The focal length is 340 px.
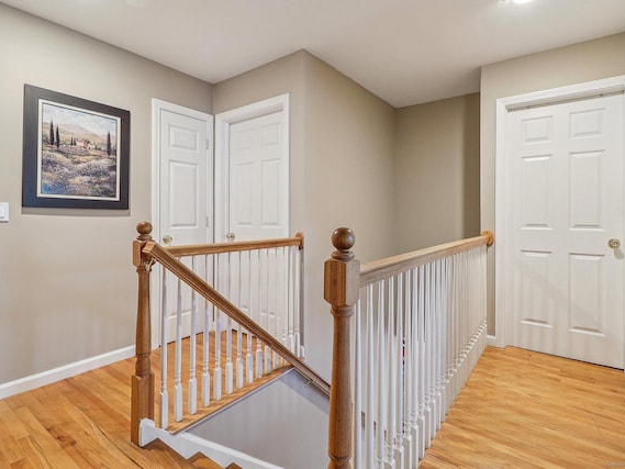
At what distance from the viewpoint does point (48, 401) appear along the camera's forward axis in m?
2.13

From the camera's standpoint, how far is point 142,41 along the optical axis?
103 inches

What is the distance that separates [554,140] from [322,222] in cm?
193

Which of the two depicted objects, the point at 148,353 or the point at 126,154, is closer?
the point at 148,353

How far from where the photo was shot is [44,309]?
237 cm

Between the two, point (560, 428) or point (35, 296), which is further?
point (35, 296)

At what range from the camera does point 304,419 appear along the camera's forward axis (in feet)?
8.40

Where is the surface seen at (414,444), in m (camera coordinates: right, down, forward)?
(0.42, 0.86, 1.39)

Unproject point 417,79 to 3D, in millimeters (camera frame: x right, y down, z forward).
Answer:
(1015, -1486, 3262)

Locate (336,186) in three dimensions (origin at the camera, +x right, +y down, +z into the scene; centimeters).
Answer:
(22, -44, 310)

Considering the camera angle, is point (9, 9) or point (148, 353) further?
point (9, 9)

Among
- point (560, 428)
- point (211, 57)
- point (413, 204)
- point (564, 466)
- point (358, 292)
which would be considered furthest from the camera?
point (413, 204)

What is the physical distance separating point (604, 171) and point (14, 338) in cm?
417

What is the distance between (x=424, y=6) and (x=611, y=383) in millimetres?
2713

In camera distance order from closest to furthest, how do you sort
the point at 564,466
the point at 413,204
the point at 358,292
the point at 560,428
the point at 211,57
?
1. the point at 358,292
2. the point at 564,466
3. the point at 560,428
4. the point at 211,57
5. the point at 413,204

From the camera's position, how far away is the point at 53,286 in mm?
2407

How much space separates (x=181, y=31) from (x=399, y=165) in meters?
2.62

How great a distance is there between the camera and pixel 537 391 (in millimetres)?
2045

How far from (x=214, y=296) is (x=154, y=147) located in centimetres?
175

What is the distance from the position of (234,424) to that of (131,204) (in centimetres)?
186

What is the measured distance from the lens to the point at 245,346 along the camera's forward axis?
2.92m

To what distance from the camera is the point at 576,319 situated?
8.36ft

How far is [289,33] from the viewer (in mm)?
2505
